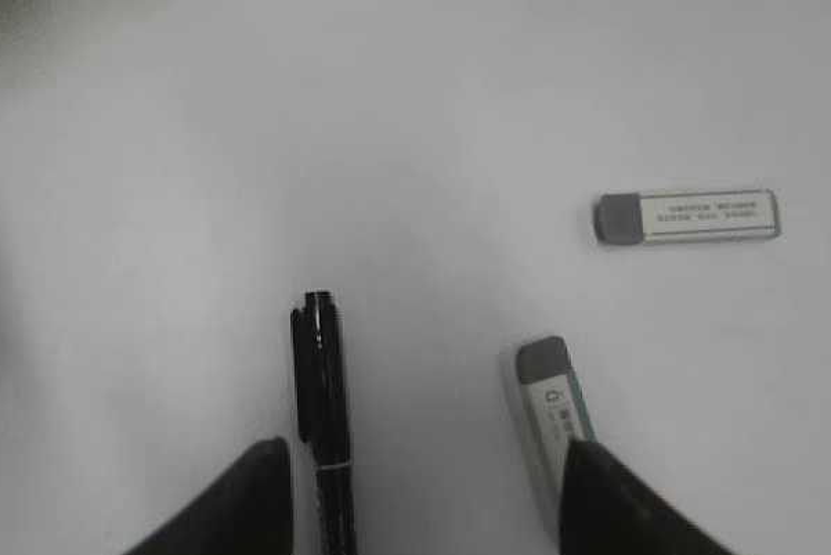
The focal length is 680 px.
gripper translation to the grey-and-white eraser seen at column 692, row 215 (cm) ... 8.3 right, 2.7 up, 10.8 forward
camera-to-pen distance (cm) ... 19.2
side shift to align with the pen (cm) ... 2.8 left
